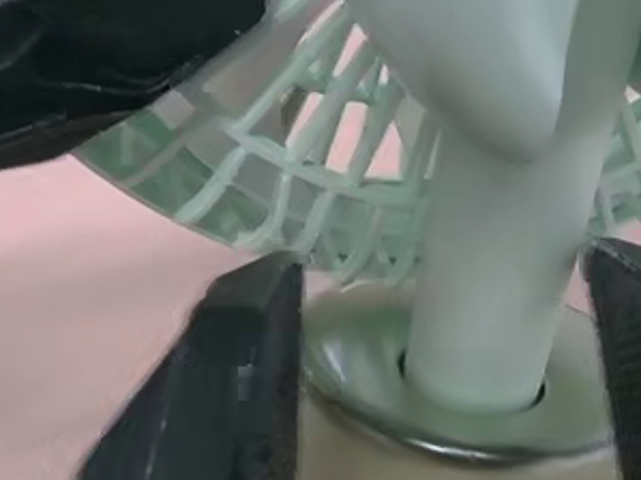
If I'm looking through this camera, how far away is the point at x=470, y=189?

95 mm

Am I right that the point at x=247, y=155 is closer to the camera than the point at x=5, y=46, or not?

no

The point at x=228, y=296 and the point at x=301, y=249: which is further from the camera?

the point at x=301, y=249

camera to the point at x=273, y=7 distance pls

100 mm

